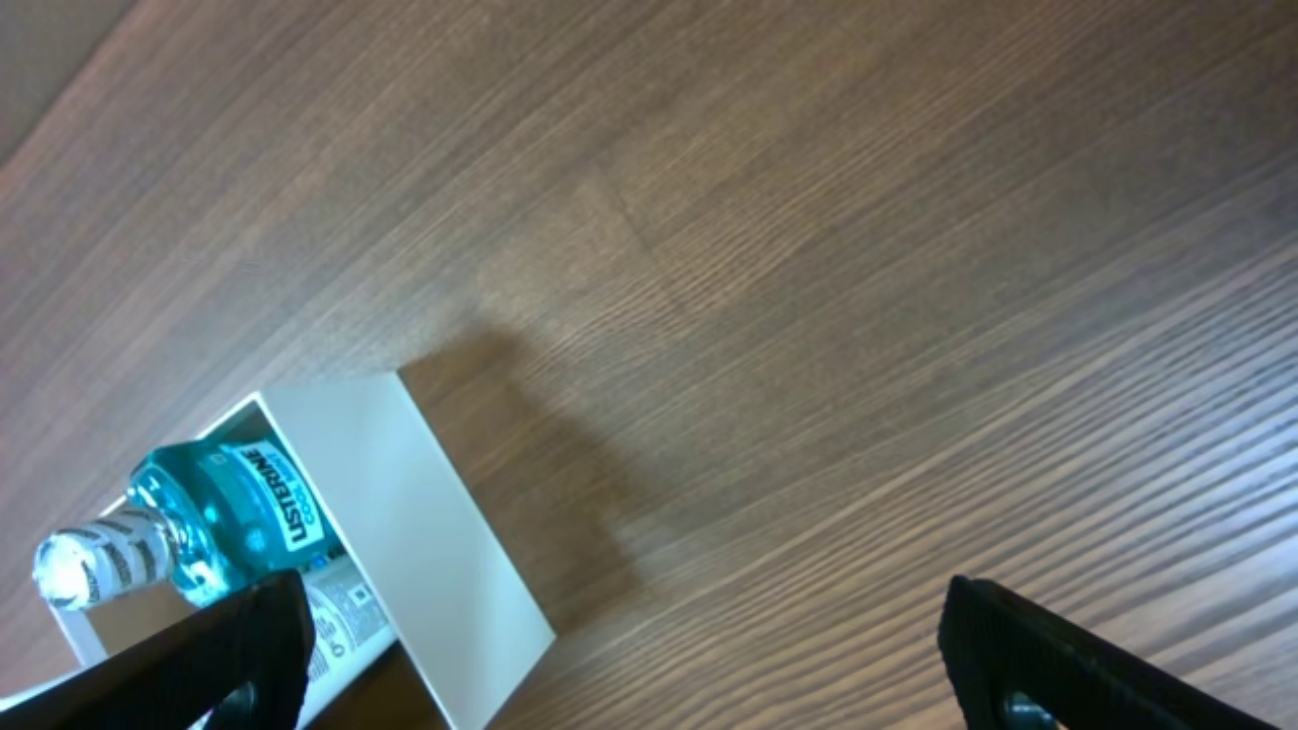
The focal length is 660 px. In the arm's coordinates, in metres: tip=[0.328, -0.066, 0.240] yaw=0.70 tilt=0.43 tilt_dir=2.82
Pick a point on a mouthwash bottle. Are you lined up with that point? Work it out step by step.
Mouthwash bottle: at (218, 524)
Spot straight below the gripper: (758, 402)
Gap right in the image: about -0.211 m
Gap up in the image: about -0.044 m
Image right, in the arm's axes = (cos(yaw), sin(yaw)) = (cos(0.70), sin(0.70)) = (0.765, 0.644)
Image up, in the arm's axes = (-sin(yaw), cos(yaw)) = (-0.644, 0.765)
Move = gap right * image right + gap up * image up = -0.211 * (0.765, 0.644) + (-0.044) * (-0.644, 0.765) = (-0.133, -0.170) m
New position = tip + move = (0.328, -0.066) + (-0.133, -0.170) = (0.195, -0.236) m
Length of the move = sqrt((-0.133)^2 + (-0.170)^2) = 0.216 m
Lined up (within 0.02 m)? 0.216 >= 0.02, so no
